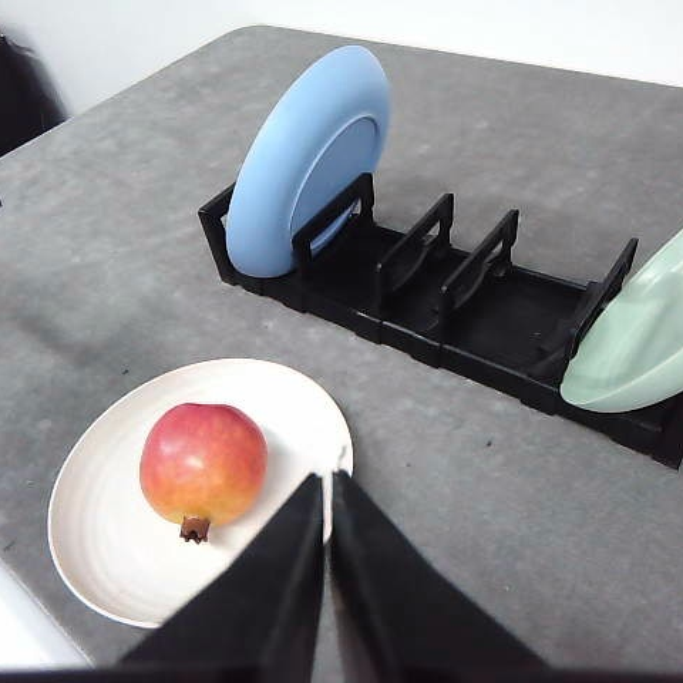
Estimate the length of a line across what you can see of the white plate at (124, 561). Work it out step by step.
Actual span ≈ 20.3 cm
Edges: (52, 556), (337, 408)
Span in pixels = √((337 - 52)² + (556 - 408)²) = 321 px
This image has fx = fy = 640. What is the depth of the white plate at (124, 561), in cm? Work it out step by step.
Depth = focal length · actual span / span in pixels = 640 · 20.3 / 321 = 40.5 cm
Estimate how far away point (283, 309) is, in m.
0.56
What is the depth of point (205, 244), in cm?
65.0
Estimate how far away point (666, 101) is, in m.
0.70
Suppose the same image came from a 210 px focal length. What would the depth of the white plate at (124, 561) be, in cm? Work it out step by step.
Depth = focal length · actual span / span in pixels = 210 · 20.3 / 321 = 13.3 cm
